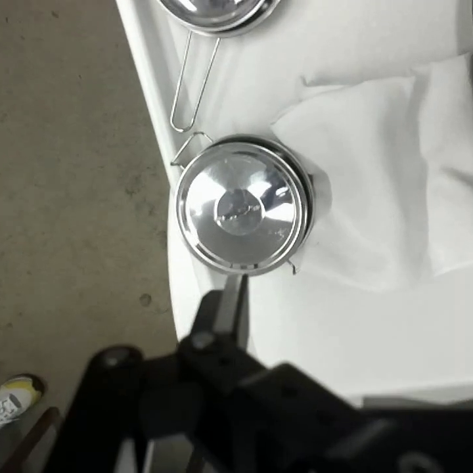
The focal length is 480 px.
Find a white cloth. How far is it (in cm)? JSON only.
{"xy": [383, 136], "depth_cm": 35.3}
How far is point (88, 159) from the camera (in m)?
1.25
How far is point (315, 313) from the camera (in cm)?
41.9
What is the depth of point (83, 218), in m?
1.30
